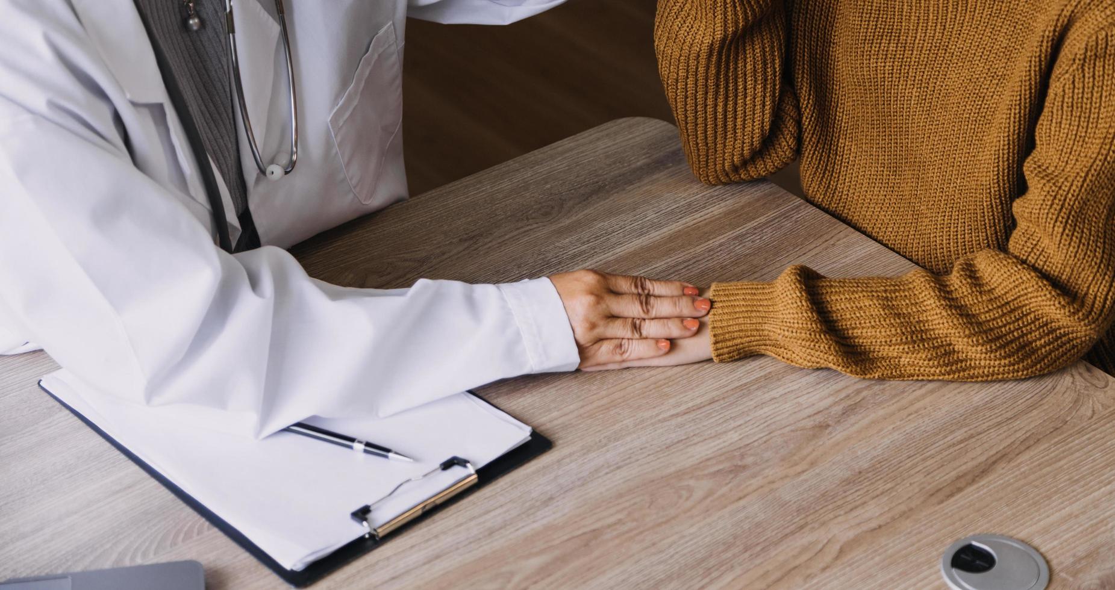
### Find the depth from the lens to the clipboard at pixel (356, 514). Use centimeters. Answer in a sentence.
In this image, the depth of the clipboard at pixel (356, 514) is roughly 107.6 centimeters.

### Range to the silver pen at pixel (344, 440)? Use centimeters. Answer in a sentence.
Measured from the camera, the silver pen at pixel (344, 440) is 114.1 centimeters away.

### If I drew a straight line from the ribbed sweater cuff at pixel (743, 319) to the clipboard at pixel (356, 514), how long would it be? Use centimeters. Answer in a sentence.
As the crow flies, the ribbed sweater cuff at pixel (743, 319) to the clipboard at pixel (356, 514) is 35.9 centimeters.

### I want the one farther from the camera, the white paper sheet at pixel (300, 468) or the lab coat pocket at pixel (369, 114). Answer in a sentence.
In terms of distance to the camera, between the white paper sheet at pixel (300, 468) and the lab coat pocket at pixel (369, 114) the larger belongs to the lab coat pocket.

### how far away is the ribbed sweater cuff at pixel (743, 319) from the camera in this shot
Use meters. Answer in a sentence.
From the lens, the ribbed sweater cuff at pixel (743, 319) is about 1.222 meters away.

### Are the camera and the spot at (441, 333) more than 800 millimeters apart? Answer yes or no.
yes

